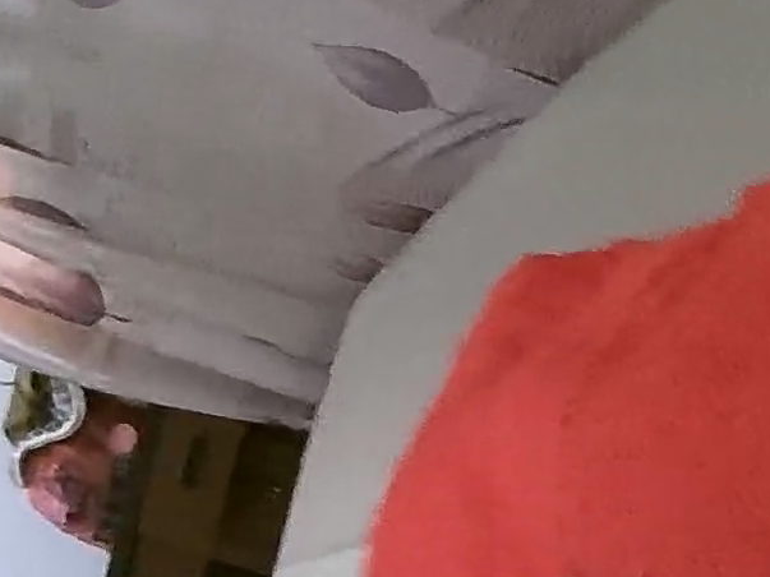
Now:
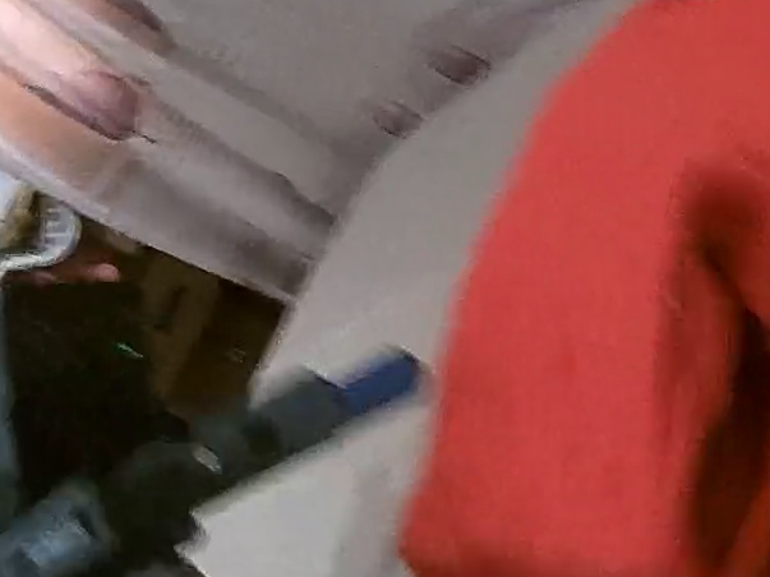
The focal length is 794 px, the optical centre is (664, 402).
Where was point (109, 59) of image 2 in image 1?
[47, 256]
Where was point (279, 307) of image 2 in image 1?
[300, 445]
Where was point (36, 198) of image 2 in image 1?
[35, 377]
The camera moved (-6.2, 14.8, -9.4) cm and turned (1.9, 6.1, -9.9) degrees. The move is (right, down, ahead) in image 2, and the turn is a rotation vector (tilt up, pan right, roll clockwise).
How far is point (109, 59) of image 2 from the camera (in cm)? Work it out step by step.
Match in image 1: (47, 256)
Lens distortion: too large to triangulate
Depth by eye ≈ 72.9 cm
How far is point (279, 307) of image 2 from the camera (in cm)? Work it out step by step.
Match in image 1: (300, 445)
Lens distortion: too large to triangulate
Depth by eye ≈ 126.9 cm
